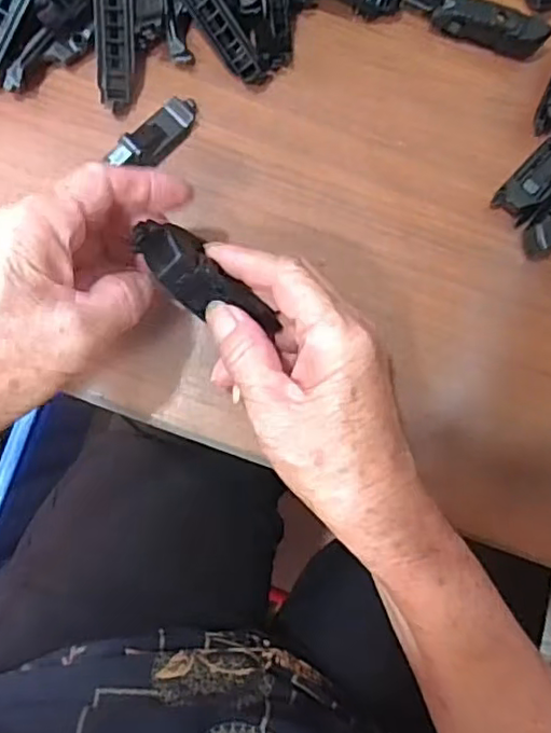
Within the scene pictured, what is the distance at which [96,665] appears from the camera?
370mm

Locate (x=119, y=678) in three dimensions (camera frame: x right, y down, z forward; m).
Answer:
(-0.084, 0.167, 0.356)

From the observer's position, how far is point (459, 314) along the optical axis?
35.0cm

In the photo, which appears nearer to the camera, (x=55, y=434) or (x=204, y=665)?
(x=204, y=665)

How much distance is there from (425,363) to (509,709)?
0.159 metres

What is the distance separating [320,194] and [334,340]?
0.124m

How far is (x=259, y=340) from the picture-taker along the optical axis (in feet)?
0.909

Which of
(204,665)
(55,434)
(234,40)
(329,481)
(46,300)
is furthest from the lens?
(55,434)

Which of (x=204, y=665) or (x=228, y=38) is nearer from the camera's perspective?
(x=228, y=38)

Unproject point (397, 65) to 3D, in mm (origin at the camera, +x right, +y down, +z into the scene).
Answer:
(67, -167, 356)

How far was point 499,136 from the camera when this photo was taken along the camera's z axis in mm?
360

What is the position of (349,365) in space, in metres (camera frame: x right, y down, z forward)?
(0.029, 0.000, 0.258)

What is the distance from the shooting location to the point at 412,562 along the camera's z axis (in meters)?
0.264

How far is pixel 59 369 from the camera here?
228mm

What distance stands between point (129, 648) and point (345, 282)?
0.792ft

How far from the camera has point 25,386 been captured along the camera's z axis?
22.4 centimetres

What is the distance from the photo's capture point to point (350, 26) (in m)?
0.356

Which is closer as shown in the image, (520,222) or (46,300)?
(46,300)

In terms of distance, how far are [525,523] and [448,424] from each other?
0.212ft

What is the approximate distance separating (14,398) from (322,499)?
0.123m

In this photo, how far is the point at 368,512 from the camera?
0.261 metres

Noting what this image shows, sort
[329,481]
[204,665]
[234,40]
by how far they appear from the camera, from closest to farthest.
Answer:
[329,481]
[234,40]
[204,665]
